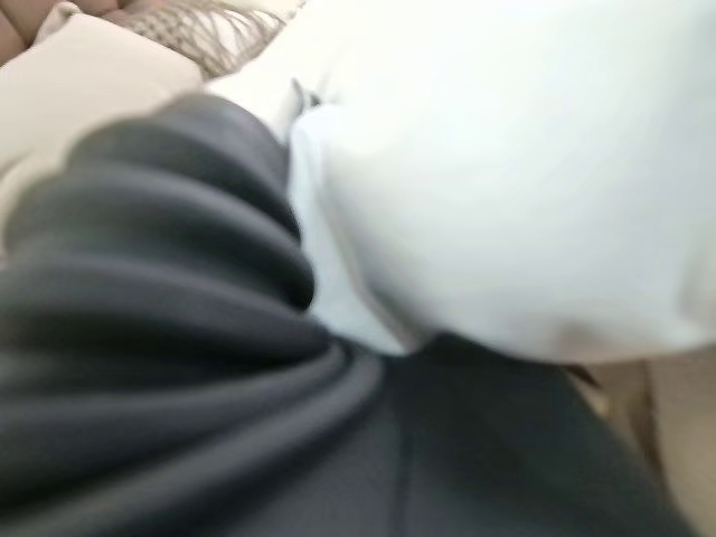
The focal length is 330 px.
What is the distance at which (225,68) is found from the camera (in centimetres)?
67.3

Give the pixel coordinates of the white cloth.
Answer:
[503,169]

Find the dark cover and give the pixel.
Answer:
(169, 369)
